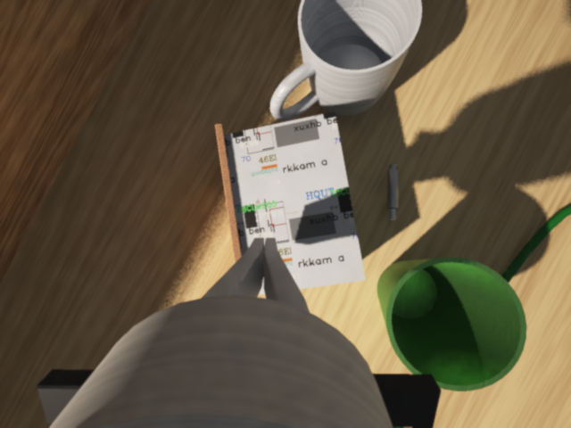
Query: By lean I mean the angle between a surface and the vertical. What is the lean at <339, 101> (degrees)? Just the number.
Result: 4
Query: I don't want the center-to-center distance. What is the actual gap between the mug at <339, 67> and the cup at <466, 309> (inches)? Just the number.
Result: 4.9
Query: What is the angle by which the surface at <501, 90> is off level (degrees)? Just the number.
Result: 0
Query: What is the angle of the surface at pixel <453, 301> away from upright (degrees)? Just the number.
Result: 7
